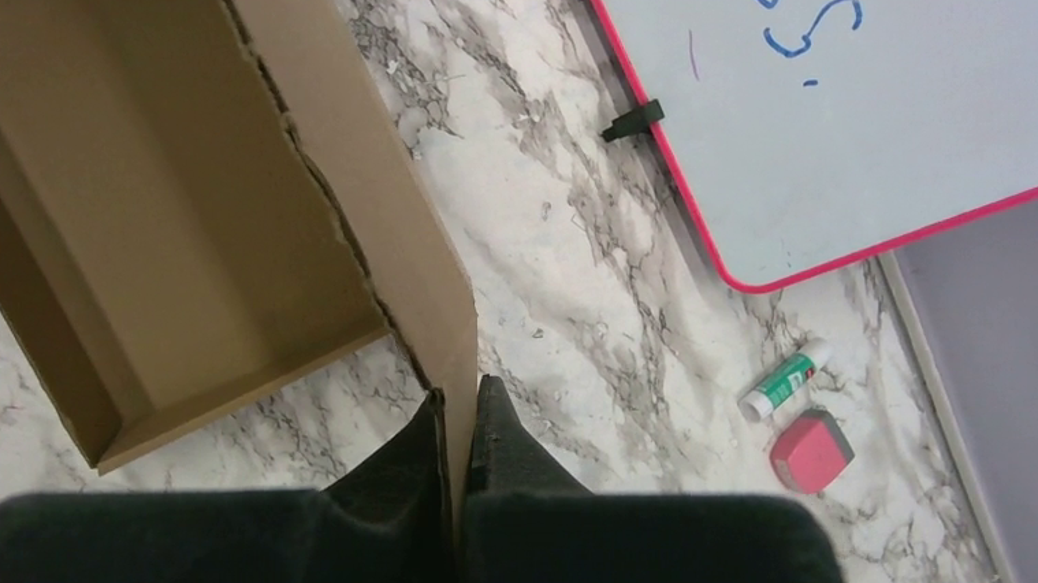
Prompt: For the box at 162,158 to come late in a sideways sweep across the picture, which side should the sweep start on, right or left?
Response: Right

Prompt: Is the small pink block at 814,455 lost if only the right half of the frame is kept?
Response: No

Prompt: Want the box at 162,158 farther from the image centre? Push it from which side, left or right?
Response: Right

